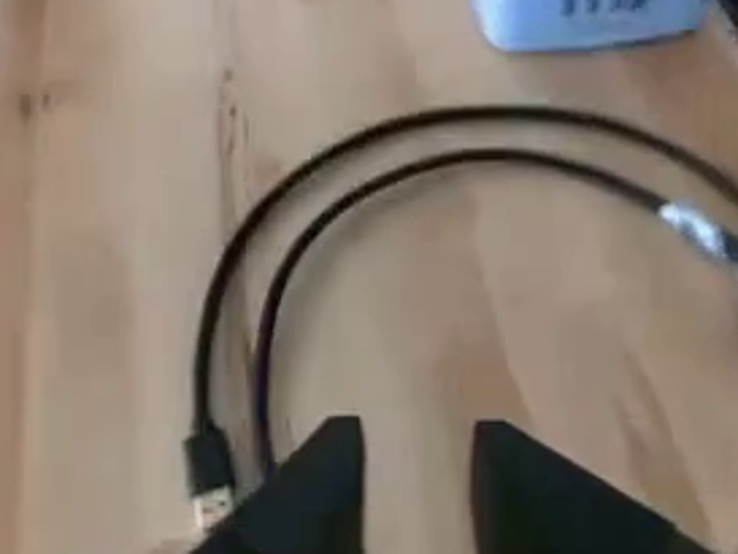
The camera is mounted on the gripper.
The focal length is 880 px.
**Compare point (x=585, y=428) with point (x=317, y=533): which one is closer to the camera? Use a full sentence.**
Weighing point (x=585, y=428) against point (x=317, y=533) for camera distance, the nearer is point (x=317, y=533).

**What is the distance between the camera and point (x=82, y=387), in m? Use a full sentence.**
Point (x=82, y=387) lies at roughly 0.320 m from the camera.

**I want to know how far point (x=623, y=514) is from the camera. Use m. Use a full sentence.**
From where the picture was taken, point (x=623, y=514) is about 0.079 m away.

**Find which of point (x=168, y=344) and point (x=441, y=549) lies farther from the camera. Use a full sentence.**
Of point (x=168, y=344) and point (x=441, y=549), the one farther from the camera is point (x=168, y=344).

**How much distance separates the camera from point (x=147, y=436), in m? Use a full sentence.**
Point (x=147, y=436) lies at roughly 0.305 m from the camera.

**Give the 3D distance separating point (x=441, y=549) and point (x=82, y=387). Use m. Use a full sentence.**
distance from point (x=441, y=549) to point (x=82, y=387) is roughly 0.145 m

